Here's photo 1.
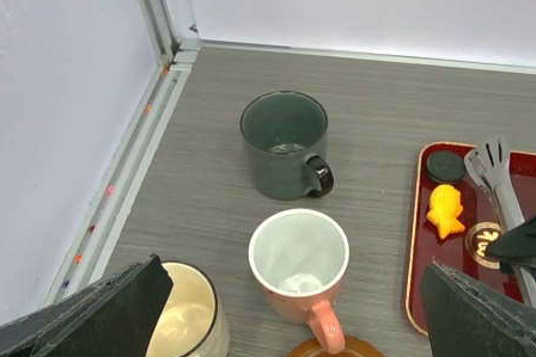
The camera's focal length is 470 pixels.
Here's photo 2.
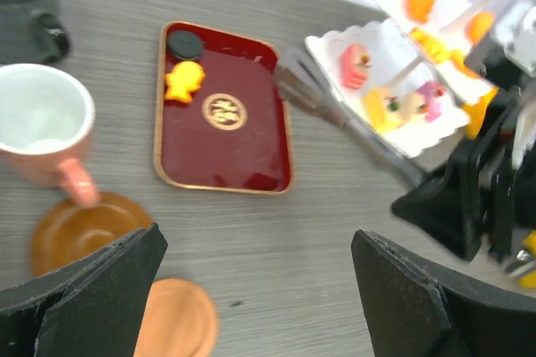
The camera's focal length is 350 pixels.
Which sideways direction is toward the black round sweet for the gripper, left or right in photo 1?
right

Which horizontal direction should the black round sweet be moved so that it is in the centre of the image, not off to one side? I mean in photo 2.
right

